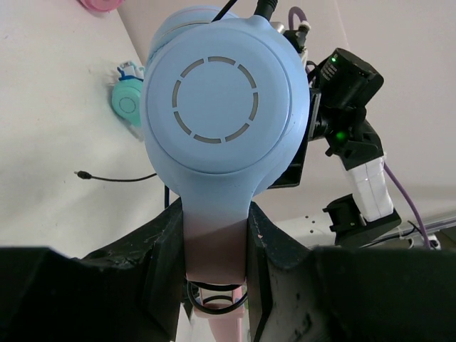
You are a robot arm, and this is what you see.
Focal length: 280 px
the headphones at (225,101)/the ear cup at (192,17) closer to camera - The headphones.
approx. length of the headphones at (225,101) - 11.3 centimeters.
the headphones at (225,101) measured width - 6.2 centimeters.
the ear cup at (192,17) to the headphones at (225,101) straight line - 5.7 centimeters.
